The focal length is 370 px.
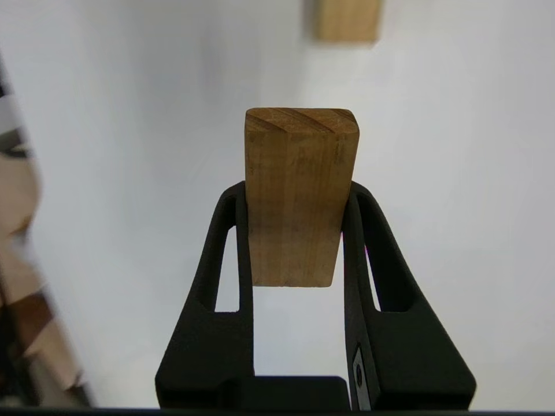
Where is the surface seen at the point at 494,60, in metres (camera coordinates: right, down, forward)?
(0.151, -0.103, 0.269)

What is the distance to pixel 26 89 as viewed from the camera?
0.802ft

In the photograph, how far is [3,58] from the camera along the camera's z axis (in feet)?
0.77

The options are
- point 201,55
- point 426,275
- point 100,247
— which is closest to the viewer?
point 201,55

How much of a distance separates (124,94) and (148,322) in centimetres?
21.2

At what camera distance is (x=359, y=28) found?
23.6cm

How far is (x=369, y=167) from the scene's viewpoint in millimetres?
297

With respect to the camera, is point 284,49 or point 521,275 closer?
point 284,49

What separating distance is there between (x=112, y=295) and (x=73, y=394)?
13.4cm

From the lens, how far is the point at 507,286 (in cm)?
36.8

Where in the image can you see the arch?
(345, 20)

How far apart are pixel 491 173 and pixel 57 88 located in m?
0.33

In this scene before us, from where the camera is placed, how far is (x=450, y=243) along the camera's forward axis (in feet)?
1.11

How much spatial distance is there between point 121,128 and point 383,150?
7.72 inches

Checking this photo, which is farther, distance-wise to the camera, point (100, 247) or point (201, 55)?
point (100, 247)

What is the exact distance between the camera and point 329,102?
271 mm

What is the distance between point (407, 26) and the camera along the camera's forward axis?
0.831 ft

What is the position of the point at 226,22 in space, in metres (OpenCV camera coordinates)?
(-0.033, -0.120, 0.241)
